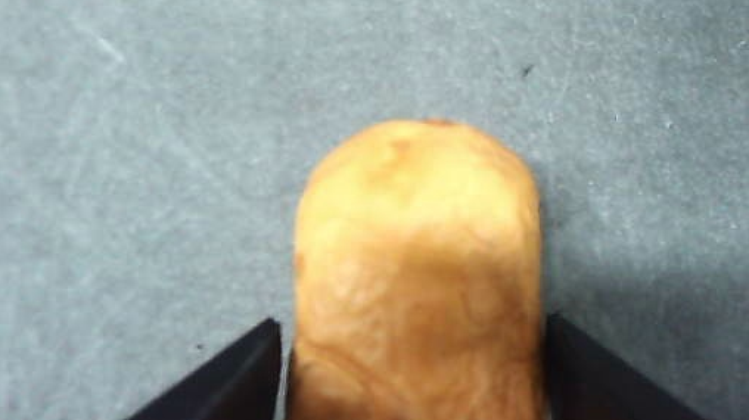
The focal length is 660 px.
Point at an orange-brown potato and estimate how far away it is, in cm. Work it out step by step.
Position in the image: (416, 316)
Edges: (294, 327), (541, 327)
Size in the image = 541 - 294 = 247 px
True size ~ 4.3 cm
Depth = focal length * true size / size in the image = 660 * 4.3 / 247 = 11.5 cm
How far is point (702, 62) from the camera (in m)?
0.17
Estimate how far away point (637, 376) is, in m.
0.10
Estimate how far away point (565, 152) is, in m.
0.16
